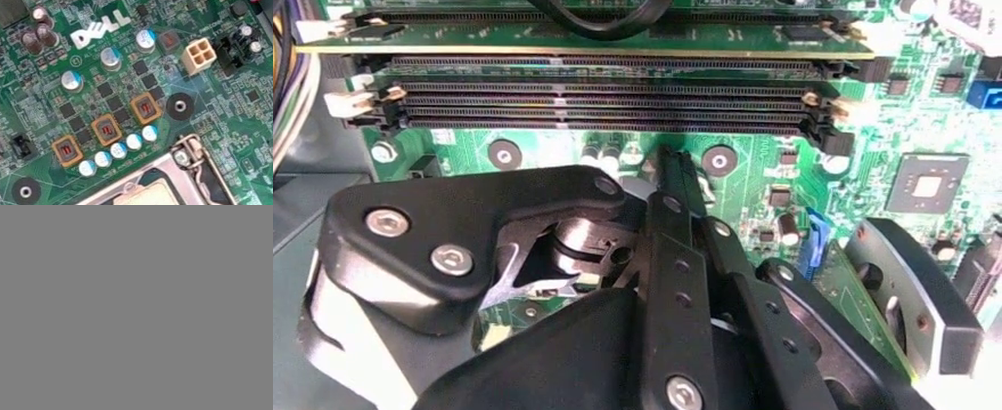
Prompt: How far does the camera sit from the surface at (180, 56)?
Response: 17.5 centimetres

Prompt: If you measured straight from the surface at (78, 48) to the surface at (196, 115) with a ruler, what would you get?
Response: 5.9 centimetres

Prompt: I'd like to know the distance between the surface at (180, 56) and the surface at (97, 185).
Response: 6.7 centimetres

